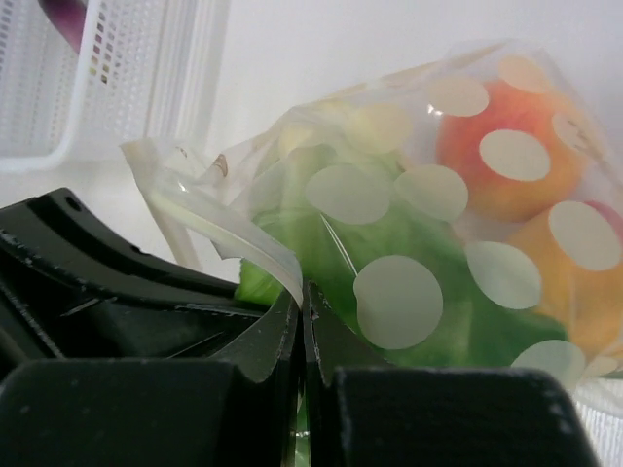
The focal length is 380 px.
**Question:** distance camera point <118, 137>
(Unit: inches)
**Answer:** ~15.4in

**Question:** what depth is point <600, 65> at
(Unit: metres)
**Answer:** ~0.250m

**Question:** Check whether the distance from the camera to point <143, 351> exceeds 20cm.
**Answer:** nope

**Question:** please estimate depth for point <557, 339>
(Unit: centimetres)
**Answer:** ~14.3cm

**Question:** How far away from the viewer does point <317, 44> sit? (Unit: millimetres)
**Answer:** ~348mm

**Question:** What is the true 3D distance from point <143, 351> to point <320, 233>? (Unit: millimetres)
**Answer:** ~81mm

